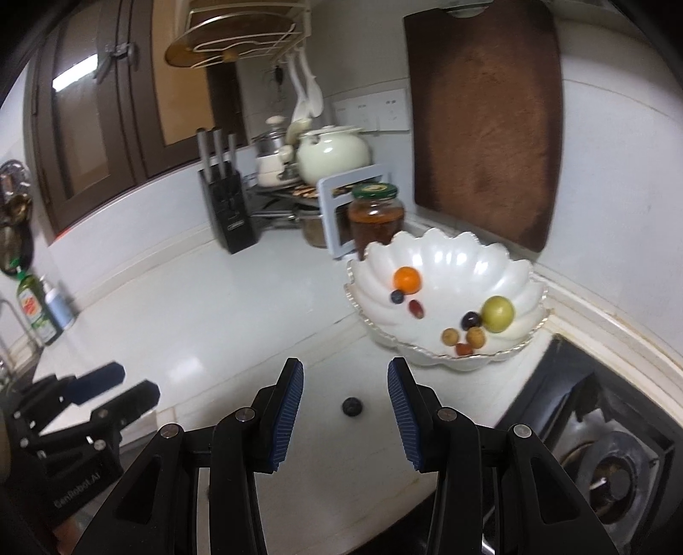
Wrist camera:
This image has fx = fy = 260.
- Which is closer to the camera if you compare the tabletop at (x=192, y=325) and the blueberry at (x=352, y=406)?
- the blueberry
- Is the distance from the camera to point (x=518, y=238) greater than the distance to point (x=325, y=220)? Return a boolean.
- false
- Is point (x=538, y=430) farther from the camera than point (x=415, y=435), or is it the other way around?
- point (x=538, y=430)
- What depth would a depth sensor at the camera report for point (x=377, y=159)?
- 546 millimetres
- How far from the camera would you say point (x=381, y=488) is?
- 191 millimetres
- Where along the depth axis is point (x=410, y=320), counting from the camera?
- 357 millimetres
